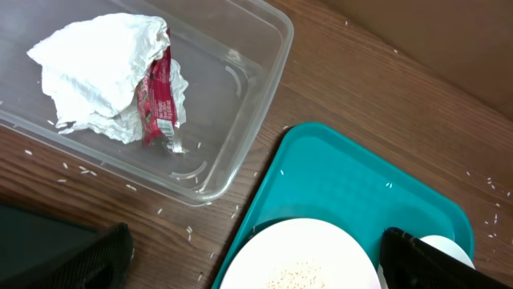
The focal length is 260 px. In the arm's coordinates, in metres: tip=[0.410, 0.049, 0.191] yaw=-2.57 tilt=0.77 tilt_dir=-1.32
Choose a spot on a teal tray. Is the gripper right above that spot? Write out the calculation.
Teal tray: at (330, 188)
Where the gripper would land: (202, 223)
Offset right in the image ≈ 0.155 m
Offset up in the image ≈ 0.042 m
Image right, in the arm's axes = (cos(yaw), sin(yaw)) = (cos(-2.57), sin(-2.57)) = (-0.841, -0.541)
Image up, in the arm's axes = (-sin(yaw), cos(yaw)) = (0.541, -0.841)
Move = offset right × image right + offset up × image up = 0.155 × (-0.841, -0.541) + 0.042 × (0.541, -0.841) = (-0.108, -0.119) m
New position = tip + move = (0.410, 0.049) + (-0.108, -0.119) = (0.302, -0.070) m
Length of the move = √((-0.108)² + (-0.119)²) = 0.161 m
Lined up (within 0.02 m)? 0.161 ≥ 0.02, so no
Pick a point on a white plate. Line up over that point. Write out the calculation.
White plate: at (301, 245)
Where the gripper would land: (202, 223)
Offset right in the image ≈ 0.109 m
Offset up in the image ≈ -0.023 m
Image right, in the arm's axes = (cos(yaw), sin(yaw)) = (cos(-2.57), sin(-2.57)) = (-0.841, -0.541)
Image up, in the arm's axes = (-sin(yaw), cos(yaw)) = (0.541, -0.841)
Move = offset right × image right + offset up × image up = 0.109 × (-0.841, -0.541) + (-0.023) × (0.541, -0.841) = (-0.104, -0.040) m
New position = tip + move = (0.410, 0.049) + (-0.104, -0.040) = (0.306, 0.009) m
Length of the move = √((-0.104)² + (-0.040)²) = 0.111 m
Already lined up (within 0.02 m)? 0.111 ≥ 0.02, so no
